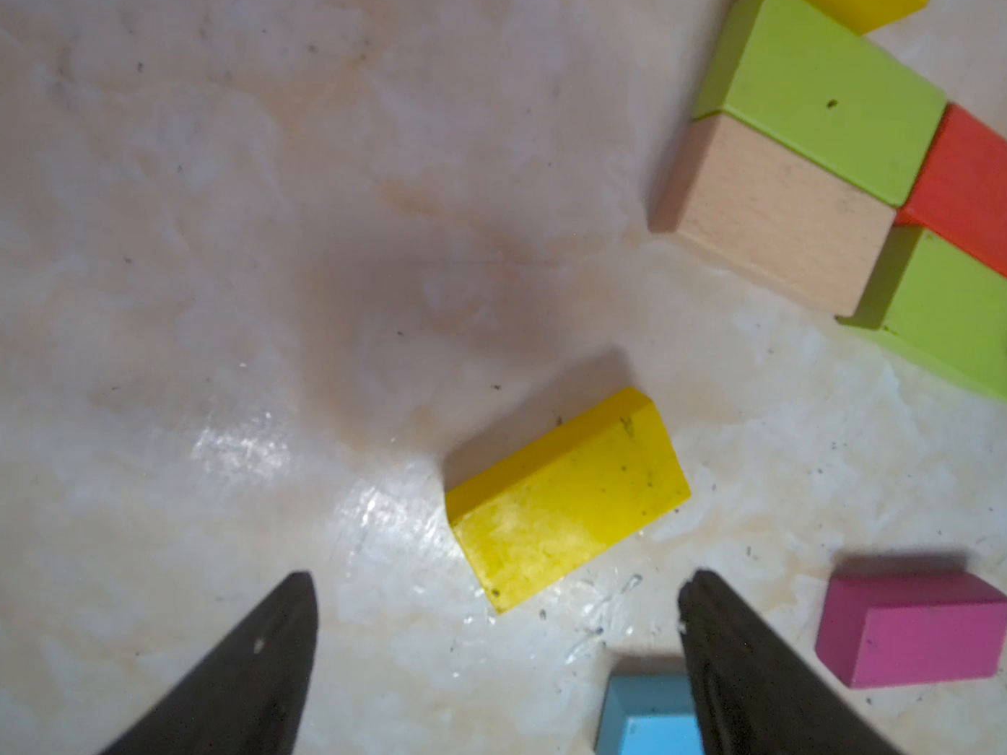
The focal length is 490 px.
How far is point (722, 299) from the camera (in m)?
0.14
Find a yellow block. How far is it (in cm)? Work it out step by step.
Pixel: (564, 497)
Endpoints: (466, 557), (669, 438)
Size in pixels = √((669 − 466)² + (557 − 438)²) = 235 px
Physical size ≈ 6.0 cm
Distance from the camera = focal length × physical size / size in pixels = 490 × 6.0 / 235 = 12.5 cm
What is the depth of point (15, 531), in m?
0.12
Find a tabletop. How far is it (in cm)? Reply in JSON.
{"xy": [97, 195], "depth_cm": 10.9}
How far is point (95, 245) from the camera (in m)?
0.11
